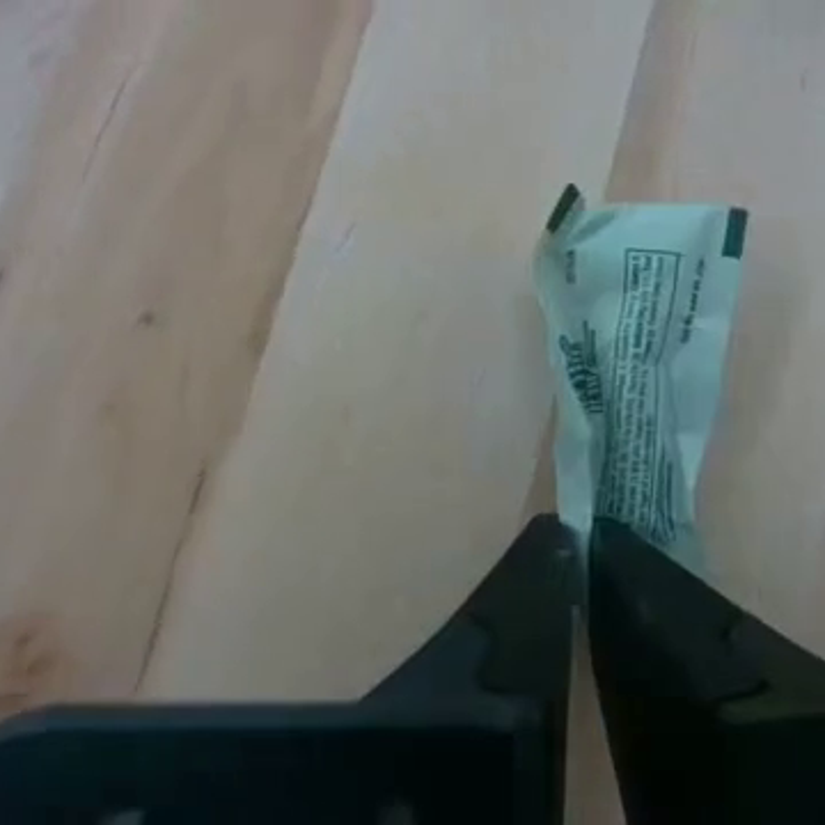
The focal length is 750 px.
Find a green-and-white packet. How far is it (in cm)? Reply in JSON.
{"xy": [638, 262], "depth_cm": 10.6}
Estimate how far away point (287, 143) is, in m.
0.112
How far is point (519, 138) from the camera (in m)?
0.116
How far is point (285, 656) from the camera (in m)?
0.104
